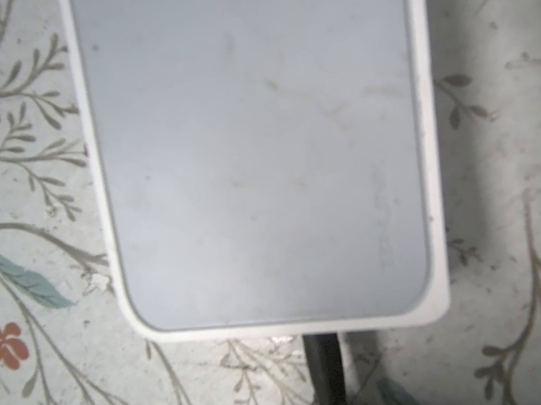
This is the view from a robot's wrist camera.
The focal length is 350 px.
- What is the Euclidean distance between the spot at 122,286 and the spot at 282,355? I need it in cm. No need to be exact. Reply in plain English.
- The spot at 122,286 and the spot at 282,355 are 4 cm apart.
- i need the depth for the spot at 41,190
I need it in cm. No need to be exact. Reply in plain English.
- In camera coordinates, the spot at 41,190 has a depth of 12 cm.
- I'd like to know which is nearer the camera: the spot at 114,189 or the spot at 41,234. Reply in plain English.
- Comparing the spot at 114,189 with the spot at 41,234, the nearer to the camera is the spot at 114,189.
